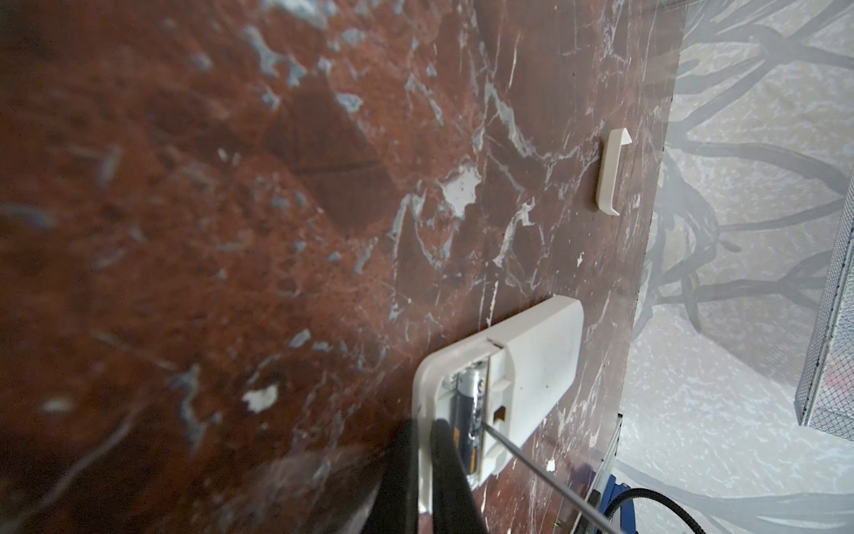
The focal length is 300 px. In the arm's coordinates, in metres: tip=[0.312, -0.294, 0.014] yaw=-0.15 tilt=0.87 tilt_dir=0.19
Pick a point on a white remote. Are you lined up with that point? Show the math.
White remote: pixel (541, 352)
Spot straight below the gripper: (408, 429)
Offset right in the picture ≈ 0.067 m
Offset up in the picture ≈ 0.006 m
Picture right, in the arm's axes = (cos(yaw), sin(yaw)) = (cos(-0.15), sin(-0.15)) = (0.989, -0.149)
Picture up, in the arm's axes = (-sin(yaw), cos(yaw)) = (0.149, 0.989)
Move = offset right × picture right + offset up × picture up = 0.067 × (0.989, -0.149) + 0.006 × (0.149, 0.989) = (0.067, -0.004) m
New position = tip + move = (0.312, -0.294) + (0.067, -0.004) = (0.379, -0.298) m
Length of the move = √(0.067² + (-0.004)²) = 0.067 m
Lined up (within 0.02 m)? 0.067 ≥ 0.02, so no
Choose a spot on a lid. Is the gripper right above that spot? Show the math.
Lid: pixel (610, 171)
Spot straight below the gripper: (408, 429)
Offset right in the picture ≈ 0.195 m
Offset up in the picture ≈ 0.087 m
Picture right, in the arm's axes = (cos(yaw), sin(yaw)) = (cos(-0.15), sin(-0.15)) = (0.989, -0.149)
Picture up, in the arm's axes = (-sin(yaw), cos(yaw)) = (0.149, 0.989)
Move = offset right × picture right + offset up × picture up = 0.195 × (0.989, -0.149) + 0.087 × (0.149, 0.989) = (0.206, 0.057) m
New position = tip + move = (0.312, -0.294) + (0.206, 0.057) = (0.518, -0.237) m
Length of the move = √(0.206² + 0.057²) = 0.214 m
Lined up (within 0.02 m)? 0.214 ≥ 0.02, so no
